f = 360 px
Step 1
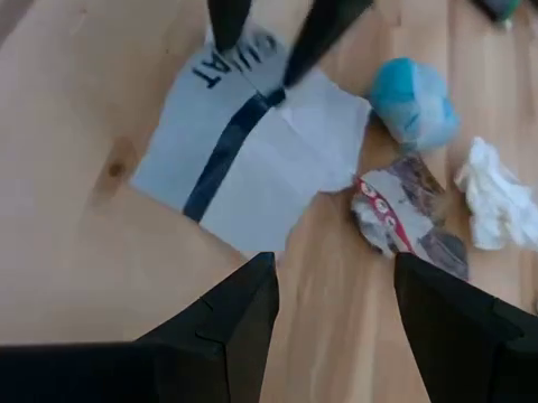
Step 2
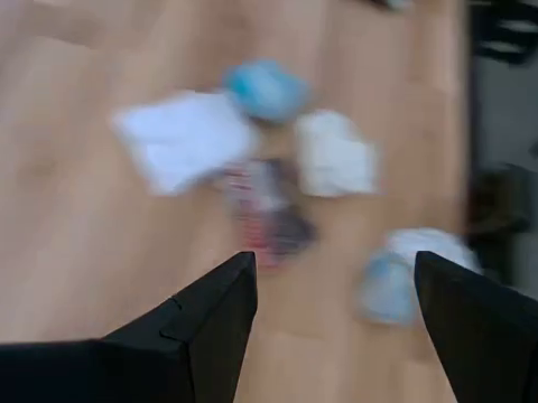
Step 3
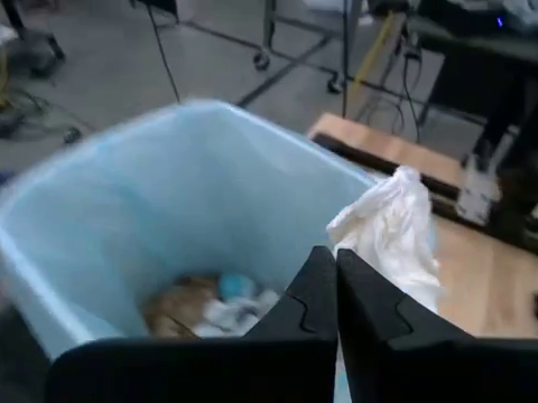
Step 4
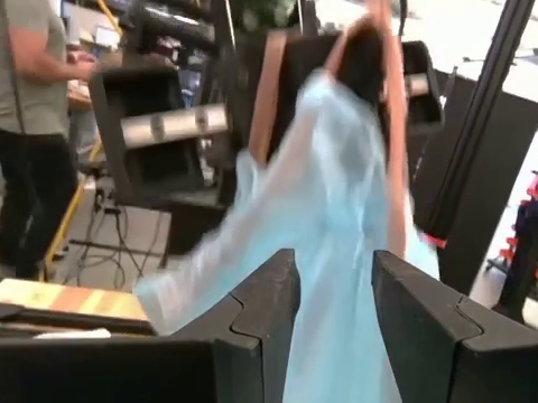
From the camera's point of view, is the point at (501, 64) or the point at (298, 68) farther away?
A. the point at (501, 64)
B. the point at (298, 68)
A

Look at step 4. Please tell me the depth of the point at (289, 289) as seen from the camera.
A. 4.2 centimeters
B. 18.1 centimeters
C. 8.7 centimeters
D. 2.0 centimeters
C

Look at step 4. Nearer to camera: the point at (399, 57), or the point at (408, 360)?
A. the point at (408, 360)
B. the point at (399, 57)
A

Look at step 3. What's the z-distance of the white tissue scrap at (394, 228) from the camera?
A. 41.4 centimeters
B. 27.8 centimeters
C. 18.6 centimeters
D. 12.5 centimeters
D

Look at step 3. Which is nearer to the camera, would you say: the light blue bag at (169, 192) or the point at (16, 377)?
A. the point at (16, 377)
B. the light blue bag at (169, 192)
B

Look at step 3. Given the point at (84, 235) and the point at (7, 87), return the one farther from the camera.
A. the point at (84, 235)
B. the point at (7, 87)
B

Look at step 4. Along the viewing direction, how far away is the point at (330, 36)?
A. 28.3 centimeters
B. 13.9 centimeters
B

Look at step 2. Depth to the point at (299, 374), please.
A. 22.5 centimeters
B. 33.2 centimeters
A

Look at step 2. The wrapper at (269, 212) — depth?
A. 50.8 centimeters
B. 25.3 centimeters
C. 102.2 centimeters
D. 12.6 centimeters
B

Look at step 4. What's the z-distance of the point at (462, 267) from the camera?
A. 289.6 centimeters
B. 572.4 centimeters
A

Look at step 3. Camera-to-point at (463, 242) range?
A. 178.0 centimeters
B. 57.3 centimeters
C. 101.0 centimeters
B

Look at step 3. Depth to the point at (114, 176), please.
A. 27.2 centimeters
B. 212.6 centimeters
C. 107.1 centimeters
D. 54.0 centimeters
A

